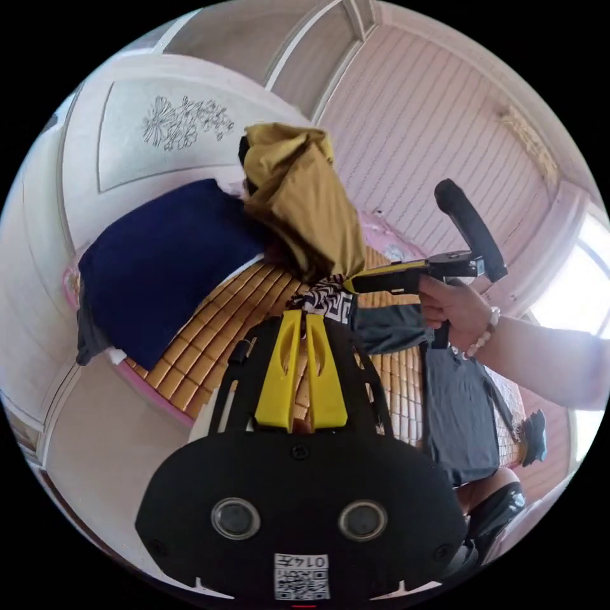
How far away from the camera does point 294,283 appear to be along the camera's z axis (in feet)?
1.29

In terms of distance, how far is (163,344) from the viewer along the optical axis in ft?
0.61

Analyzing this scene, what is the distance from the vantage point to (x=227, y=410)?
0.06 metres

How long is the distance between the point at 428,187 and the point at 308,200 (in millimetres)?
1871

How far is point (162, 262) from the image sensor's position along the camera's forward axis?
0.19 meters

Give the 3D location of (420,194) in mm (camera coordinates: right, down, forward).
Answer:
(1122, -1170, 1355)

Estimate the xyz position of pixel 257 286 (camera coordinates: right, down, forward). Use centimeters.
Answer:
(-10.1, -5.0, 34.9)

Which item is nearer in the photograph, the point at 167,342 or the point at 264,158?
the point at 167,342

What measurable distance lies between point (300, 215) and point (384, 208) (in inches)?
71.61

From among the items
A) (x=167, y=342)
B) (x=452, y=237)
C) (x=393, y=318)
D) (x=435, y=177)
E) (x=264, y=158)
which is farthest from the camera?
(x=452, y=237)

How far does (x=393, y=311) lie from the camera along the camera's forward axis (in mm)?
492

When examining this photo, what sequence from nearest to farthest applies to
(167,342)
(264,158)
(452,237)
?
(167,342)
(264,158)
(452,237)

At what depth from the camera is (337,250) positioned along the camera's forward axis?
35.9 cm

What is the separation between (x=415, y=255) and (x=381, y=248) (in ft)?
1.69

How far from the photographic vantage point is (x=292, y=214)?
245 mm

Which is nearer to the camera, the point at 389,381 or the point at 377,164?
the point at 389,381

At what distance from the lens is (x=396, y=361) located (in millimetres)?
361

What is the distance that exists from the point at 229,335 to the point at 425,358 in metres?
0.46

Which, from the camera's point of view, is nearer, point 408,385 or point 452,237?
point 408,385

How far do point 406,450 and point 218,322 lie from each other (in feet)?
0.94

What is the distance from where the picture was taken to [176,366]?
0.20m

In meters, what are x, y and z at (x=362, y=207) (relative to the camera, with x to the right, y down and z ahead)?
(0.574, -1.095, 1.661)

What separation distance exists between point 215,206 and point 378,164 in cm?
183.5
